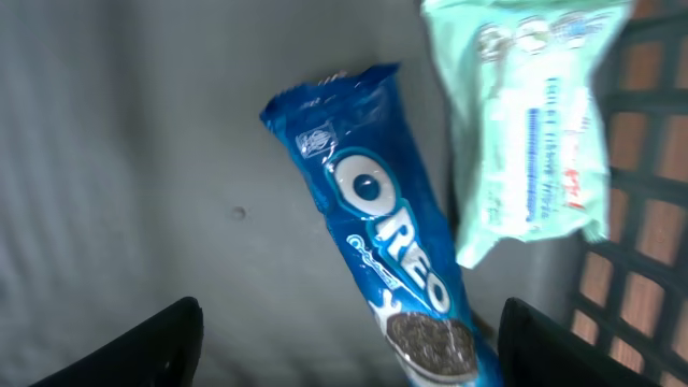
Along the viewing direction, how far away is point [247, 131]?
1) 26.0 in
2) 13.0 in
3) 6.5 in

3) 6.5 in

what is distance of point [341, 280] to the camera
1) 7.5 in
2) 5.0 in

1) 7.5 in

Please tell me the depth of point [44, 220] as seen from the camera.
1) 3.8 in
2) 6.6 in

2) 6.6 in

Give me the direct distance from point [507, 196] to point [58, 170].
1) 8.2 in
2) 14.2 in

1) 8.2 in

